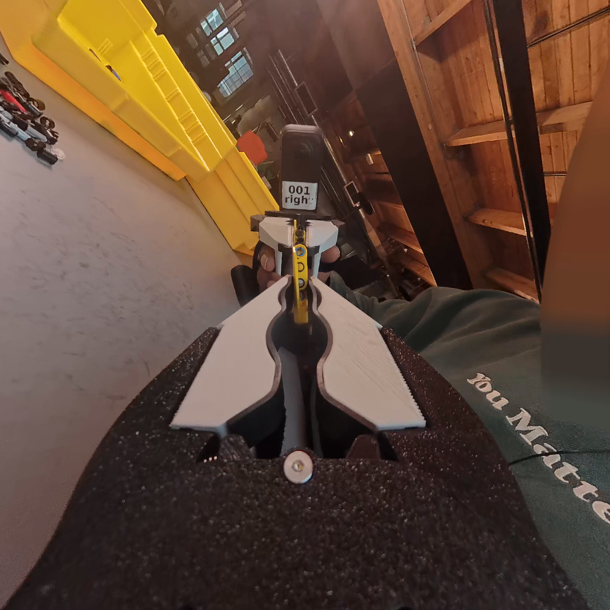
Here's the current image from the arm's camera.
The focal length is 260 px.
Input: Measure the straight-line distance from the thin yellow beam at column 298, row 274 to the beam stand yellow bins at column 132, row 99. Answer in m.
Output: 0.278
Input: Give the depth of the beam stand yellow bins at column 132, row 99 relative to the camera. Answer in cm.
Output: 25.2
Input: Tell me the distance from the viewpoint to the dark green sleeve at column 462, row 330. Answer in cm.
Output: 32.4
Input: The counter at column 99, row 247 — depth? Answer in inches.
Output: 6.9
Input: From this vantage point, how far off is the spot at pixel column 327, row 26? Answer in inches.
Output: 132.8
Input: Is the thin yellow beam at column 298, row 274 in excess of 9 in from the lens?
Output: No
